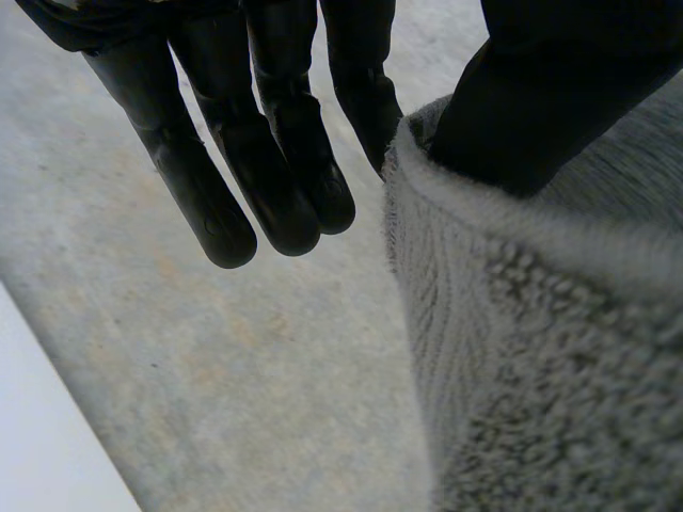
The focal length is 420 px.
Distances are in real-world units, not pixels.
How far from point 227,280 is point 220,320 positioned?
0.07m

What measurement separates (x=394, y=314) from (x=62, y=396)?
530 mm

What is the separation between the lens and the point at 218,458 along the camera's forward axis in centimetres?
64.2

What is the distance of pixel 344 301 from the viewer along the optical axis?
0.70 metres

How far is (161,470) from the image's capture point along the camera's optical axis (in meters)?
0.63

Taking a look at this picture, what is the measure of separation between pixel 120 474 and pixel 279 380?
0.27m

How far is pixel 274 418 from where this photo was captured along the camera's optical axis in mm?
660

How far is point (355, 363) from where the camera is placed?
686mm

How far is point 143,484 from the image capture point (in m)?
0.63

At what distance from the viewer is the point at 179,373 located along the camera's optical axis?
0.66 meters

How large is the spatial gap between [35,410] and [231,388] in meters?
0.27

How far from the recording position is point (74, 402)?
2.079ft

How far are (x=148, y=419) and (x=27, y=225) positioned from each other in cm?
37.3

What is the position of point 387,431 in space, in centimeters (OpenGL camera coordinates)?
(7.3, -27.6, -67.1)

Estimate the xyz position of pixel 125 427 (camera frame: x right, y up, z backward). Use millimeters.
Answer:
(-333, -258, -638)

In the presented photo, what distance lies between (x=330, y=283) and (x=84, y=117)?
512mm

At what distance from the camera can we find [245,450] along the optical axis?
25.51 inches

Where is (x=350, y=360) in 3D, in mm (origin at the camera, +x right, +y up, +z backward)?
(13, -164, -686)

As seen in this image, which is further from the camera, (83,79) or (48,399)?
(83,79)
